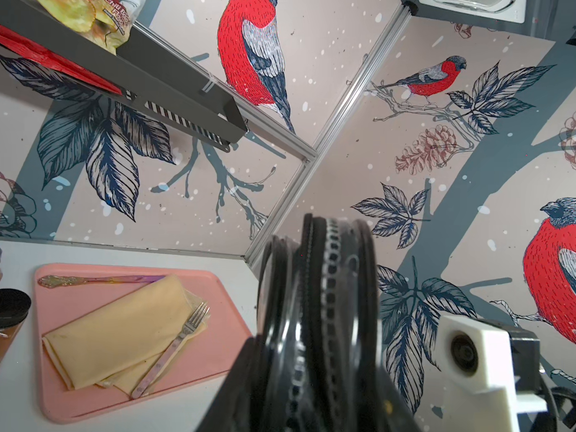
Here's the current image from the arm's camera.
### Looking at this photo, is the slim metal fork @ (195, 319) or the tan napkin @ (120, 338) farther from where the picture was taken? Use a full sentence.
Of the slim metal fork @ (195, 319) and the tan napkin @ (120, 338), the camera is farther from the slim metal fork.

